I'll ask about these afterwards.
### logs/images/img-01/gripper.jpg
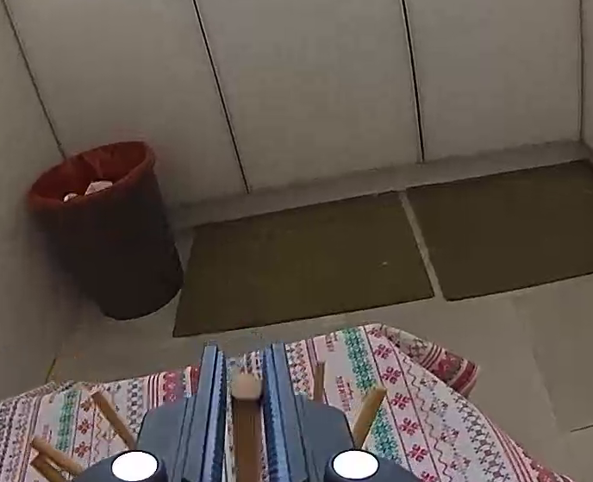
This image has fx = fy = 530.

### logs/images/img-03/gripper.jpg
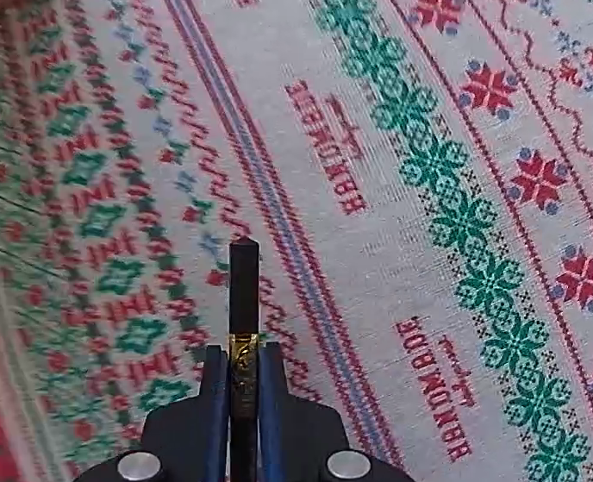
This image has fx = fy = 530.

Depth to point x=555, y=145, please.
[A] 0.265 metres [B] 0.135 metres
[B]

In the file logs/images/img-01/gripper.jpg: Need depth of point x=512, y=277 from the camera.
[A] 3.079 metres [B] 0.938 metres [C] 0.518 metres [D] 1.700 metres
[B]

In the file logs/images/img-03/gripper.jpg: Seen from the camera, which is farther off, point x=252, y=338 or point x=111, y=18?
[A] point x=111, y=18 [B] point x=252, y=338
[A]

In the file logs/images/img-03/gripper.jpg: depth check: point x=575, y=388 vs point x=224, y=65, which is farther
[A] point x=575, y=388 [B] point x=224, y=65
[B]

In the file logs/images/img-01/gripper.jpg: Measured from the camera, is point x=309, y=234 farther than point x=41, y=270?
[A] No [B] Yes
[B]

